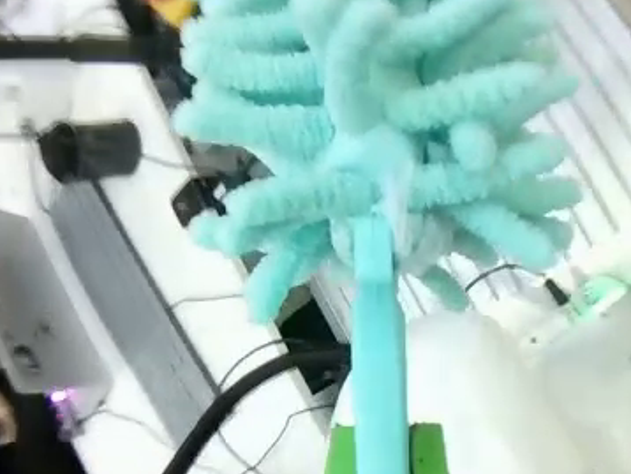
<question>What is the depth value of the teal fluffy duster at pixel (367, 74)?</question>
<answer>9.7 cm</answer>
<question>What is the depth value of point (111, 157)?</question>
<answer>81.3 cm</answer>
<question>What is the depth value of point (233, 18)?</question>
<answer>11.3 cm</answer>
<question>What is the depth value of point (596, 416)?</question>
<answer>36.0 cm</answer>
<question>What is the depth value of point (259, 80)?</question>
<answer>10.8 cm</answer>
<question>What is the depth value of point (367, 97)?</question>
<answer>9.8 cm</answer>
